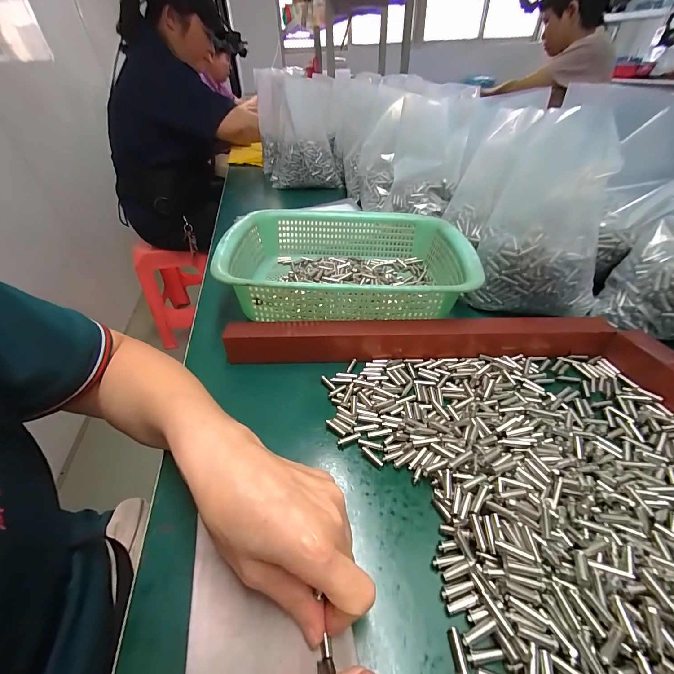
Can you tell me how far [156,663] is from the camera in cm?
17.3

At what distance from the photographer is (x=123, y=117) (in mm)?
982

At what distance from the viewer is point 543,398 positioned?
0.996 feet

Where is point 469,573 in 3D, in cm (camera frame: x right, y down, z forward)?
(8.1, 14.5, 19.9)

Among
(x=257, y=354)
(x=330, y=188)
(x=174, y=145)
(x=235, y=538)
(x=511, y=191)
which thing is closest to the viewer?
(x=235, y=538)

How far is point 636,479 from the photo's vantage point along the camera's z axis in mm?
238

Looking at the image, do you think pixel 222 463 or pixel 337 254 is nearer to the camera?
pixel 222 463

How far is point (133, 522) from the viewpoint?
36.3cm

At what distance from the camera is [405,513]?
0.764ft

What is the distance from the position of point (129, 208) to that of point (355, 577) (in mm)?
1329

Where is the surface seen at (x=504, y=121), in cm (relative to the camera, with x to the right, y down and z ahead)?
(23.2, -29.8, 44.4)

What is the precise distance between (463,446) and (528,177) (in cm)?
32.3

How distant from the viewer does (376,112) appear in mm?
711

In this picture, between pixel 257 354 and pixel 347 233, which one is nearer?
pixel 257 354

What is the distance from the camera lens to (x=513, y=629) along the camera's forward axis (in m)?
0.173

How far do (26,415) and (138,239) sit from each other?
122.2cm

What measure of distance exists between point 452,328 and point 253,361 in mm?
212

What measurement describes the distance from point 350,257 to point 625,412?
1.244ft

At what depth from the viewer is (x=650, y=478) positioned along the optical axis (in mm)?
237

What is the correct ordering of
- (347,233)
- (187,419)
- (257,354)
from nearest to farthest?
1. (187,419)
2. (257,354)
3. (347,233)

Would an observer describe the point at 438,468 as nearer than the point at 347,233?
Yes

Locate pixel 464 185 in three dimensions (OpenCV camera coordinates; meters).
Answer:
(0.195, -0.231, 0.489)

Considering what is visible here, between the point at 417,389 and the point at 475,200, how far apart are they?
330mm
